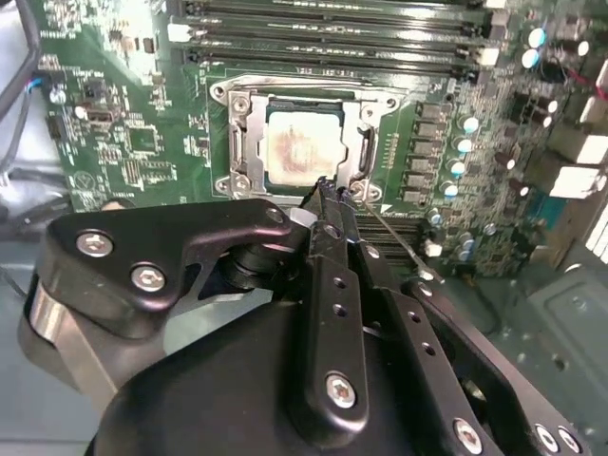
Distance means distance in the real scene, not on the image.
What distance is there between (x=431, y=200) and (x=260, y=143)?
0.370ft

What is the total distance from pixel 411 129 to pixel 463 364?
0.488 feet

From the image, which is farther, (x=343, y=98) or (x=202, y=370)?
(x=343, y=98)

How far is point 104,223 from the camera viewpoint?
75 millimetres

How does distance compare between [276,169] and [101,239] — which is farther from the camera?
[276,169]

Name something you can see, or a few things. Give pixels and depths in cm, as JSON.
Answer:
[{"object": "square cpu", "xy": [301, 144], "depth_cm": 21.1}, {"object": "thin silver cpu cover", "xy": [246, 142], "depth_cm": 21.1}]

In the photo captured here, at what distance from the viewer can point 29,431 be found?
0.288 metres

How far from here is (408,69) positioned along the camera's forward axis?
19.7cm

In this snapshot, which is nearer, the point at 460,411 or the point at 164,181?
the point at 460,411

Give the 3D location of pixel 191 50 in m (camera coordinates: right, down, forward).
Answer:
(-0.055, -0.087, 0.186)

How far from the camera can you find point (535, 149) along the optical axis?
0.722ft

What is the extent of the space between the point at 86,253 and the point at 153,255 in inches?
0.46

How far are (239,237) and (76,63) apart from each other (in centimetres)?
16.6

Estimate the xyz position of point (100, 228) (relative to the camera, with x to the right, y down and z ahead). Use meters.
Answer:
(-0.040, 0.000, 0.074)

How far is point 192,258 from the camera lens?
0.086 m

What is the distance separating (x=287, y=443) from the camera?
0.057m

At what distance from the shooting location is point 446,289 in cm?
26.2

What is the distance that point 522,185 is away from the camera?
0.224m
